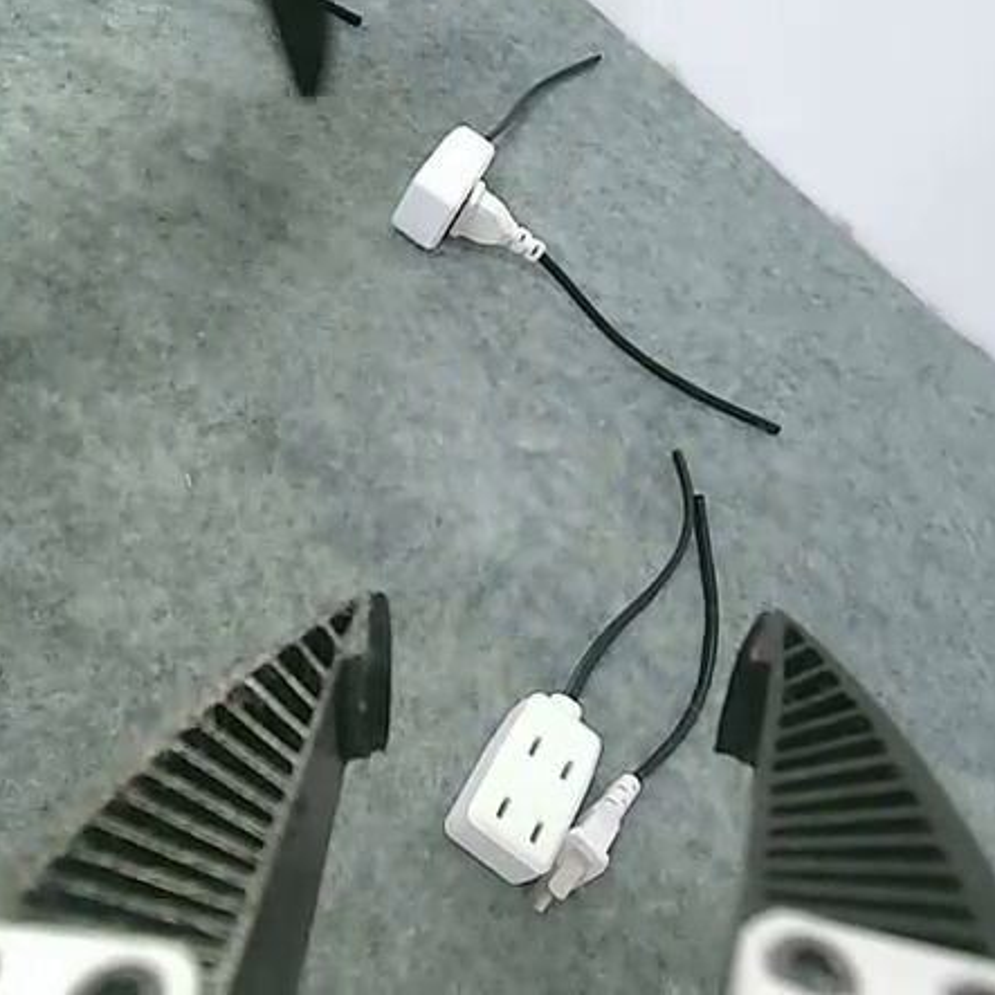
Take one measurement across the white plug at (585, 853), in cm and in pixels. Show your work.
True size ≈ 4.7 cm
Edges: (556, 900), (634, 776)
Size in the image = √((634 − 556)² + (900 − 776)²) = 146 px
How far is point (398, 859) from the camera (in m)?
0.288
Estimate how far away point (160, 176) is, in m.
0.375
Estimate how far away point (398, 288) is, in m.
0.394
